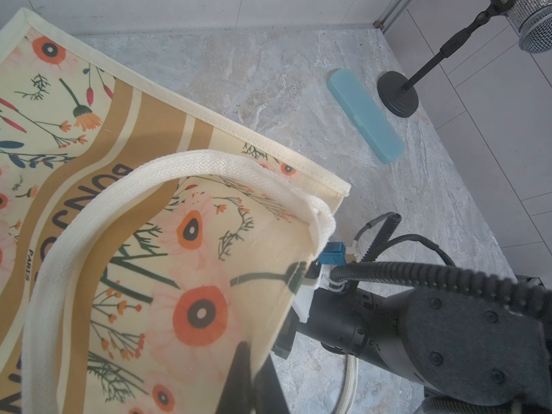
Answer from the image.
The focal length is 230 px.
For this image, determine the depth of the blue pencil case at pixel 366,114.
52.6 cm
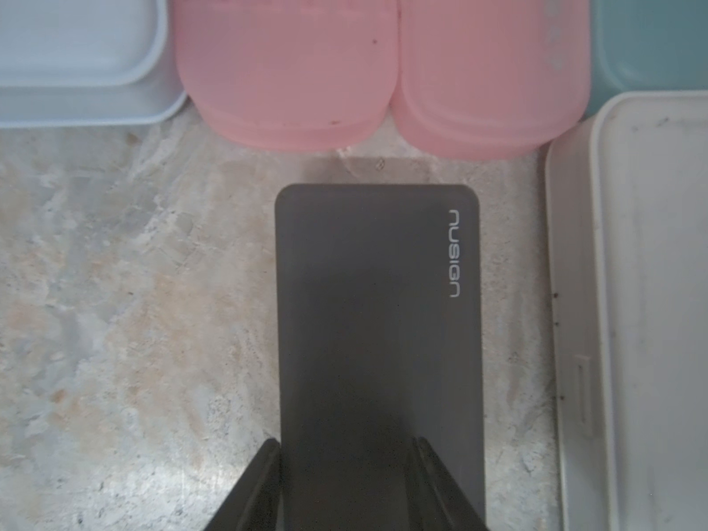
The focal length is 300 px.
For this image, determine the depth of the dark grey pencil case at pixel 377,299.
10.2 cm
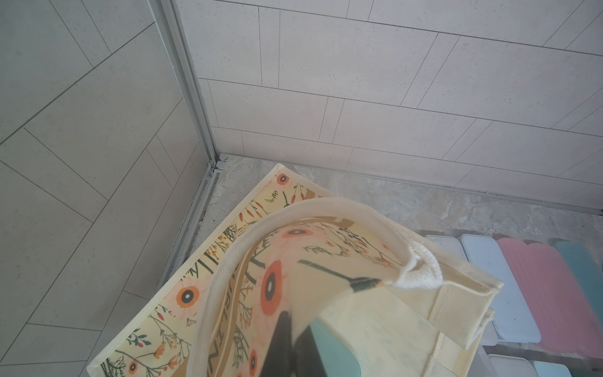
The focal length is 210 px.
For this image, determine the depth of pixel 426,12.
33.0 cm
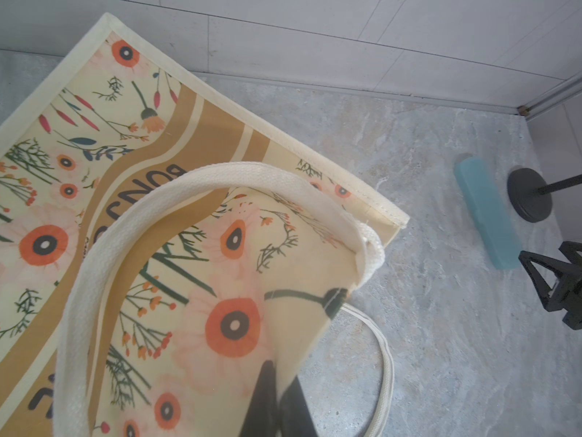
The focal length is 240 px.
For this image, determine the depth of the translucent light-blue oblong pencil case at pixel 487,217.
50.9 cm
